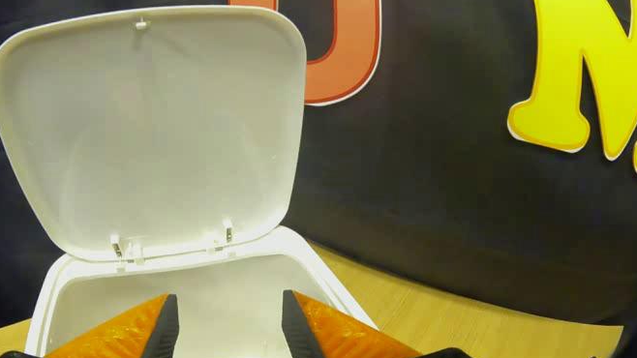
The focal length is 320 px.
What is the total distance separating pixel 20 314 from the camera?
61.6 cm

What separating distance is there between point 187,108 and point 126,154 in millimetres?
52

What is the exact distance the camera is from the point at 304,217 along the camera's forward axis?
0.572 m

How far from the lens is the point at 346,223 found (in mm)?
530

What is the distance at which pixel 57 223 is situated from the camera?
0.537 feet

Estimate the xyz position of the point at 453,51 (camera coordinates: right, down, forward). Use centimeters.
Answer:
(18.2, -17.2, 33.6)

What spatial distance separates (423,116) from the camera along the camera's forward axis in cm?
39.0

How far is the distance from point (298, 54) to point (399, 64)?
242mm

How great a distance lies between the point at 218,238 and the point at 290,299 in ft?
0.403

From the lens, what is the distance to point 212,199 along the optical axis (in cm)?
22.0

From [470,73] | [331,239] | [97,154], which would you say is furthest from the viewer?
[331,239]

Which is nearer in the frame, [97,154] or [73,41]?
[73,41]

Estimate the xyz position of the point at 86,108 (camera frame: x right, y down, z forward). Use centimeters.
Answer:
(-13.1, -4.6, 13.7)

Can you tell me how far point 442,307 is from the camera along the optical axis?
19.65 inches

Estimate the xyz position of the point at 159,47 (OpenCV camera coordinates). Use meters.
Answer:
(-0.084, -0.084, 0.140)

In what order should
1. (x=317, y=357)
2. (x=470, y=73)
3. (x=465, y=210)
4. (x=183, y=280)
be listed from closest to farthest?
(x=317, y=357) → (x=183, y=280) → (x=470, y=73) → (x=465, y=210)

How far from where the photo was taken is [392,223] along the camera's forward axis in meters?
0.483

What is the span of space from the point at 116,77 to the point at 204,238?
160 mm

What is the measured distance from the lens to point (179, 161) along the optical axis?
0.620 feet

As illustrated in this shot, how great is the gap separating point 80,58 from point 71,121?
0.045m

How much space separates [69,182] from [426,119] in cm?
39.9

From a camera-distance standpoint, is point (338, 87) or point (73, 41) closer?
point (73, 41)

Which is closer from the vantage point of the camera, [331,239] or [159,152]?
[159,152]
